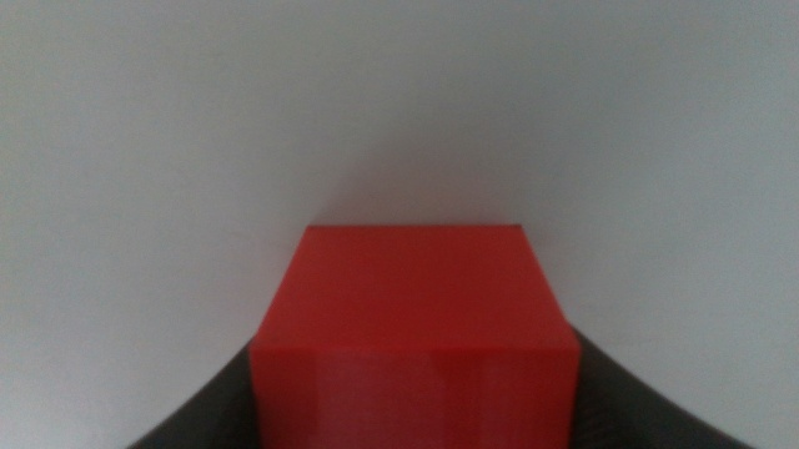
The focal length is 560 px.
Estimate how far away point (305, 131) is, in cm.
12.3
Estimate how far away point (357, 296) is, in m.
0.10
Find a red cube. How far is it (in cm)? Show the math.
Pixel: (415, 348)
Opposite edges: (255, 337), (574, 337)
Size in pixels = 574 - 255 = 319 px
True size ≈ 5.4 cm
Distance from the camera = focal length × true size / size in pixels = 560 × 5.4 / 319 = 9.5 cm
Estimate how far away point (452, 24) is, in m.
0.12
